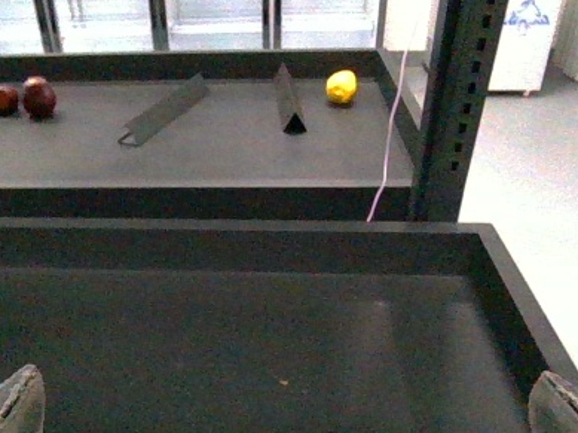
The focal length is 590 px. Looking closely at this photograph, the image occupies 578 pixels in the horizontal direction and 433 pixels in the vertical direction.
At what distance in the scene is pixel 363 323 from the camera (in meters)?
0.727

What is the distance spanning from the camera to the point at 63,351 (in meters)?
0.661

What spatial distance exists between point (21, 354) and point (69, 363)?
61 mm

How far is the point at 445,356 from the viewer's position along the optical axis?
0.681 m

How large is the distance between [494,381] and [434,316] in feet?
0.385

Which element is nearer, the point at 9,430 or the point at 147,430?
the point at 9,430

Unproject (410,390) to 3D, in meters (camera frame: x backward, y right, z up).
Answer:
(-0.633, 0.129, -0.186)

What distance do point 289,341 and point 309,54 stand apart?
0.981m

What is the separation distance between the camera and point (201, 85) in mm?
1431

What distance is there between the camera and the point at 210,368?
65.0 centimetres

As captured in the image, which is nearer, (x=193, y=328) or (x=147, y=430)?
(x=147, y=430)

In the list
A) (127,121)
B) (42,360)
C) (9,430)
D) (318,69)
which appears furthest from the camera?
(318,69)

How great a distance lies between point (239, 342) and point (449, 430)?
0.247m

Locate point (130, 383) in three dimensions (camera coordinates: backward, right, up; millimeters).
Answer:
(-624, -174, -182)

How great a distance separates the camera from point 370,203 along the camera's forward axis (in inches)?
34.97

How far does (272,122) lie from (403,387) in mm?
763

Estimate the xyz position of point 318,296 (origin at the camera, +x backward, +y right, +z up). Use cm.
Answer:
(-76.8, 3.7, -10.5)

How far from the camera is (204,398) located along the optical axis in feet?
2.001

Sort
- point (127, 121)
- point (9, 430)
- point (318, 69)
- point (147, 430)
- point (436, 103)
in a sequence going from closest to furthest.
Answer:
point (9, 430) < point (147, 430) < point (436, 103) < point (127, 121) < point (318, 69)

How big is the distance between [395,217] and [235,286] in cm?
27.4

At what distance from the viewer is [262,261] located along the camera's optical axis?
804 mm

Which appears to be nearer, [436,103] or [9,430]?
[9,430]

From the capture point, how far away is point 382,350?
27.04 inches
